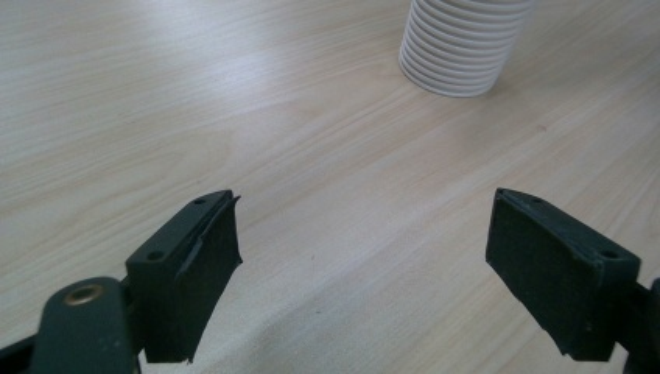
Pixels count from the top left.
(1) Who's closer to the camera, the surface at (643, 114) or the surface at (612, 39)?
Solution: surface at (643, 114)
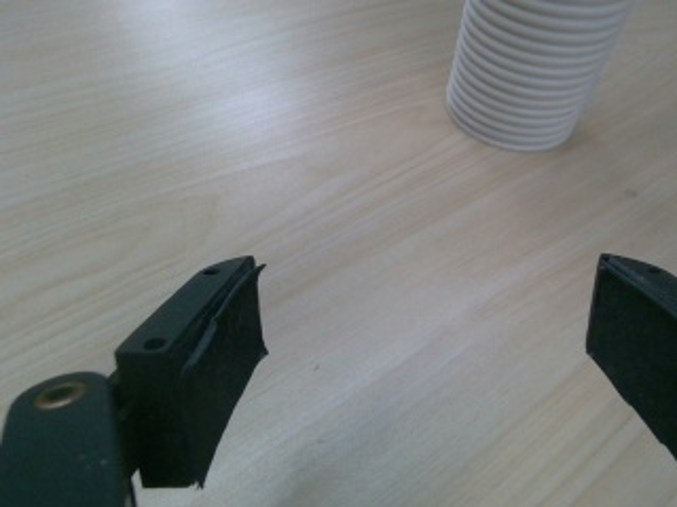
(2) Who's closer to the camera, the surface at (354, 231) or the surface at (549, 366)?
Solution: surface at (549, 366)
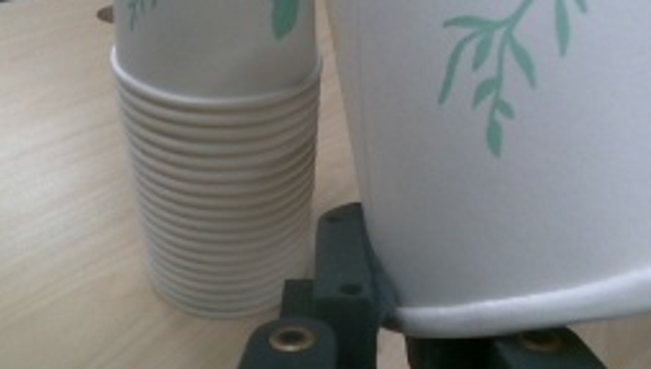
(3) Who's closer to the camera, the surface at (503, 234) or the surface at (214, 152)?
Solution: surface at (503, 234)
